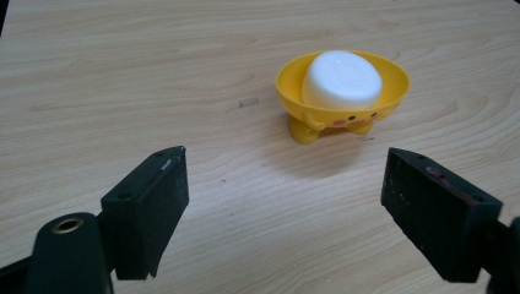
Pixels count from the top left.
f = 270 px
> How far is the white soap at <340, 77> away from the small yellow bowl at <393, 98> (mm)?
56 mm
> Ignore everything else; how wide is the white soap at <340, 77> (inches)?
2.5 in
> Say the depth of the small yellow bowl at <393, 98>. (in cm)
23.6 cm
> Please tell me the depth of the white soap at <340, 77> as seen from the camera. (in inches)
8.6 in
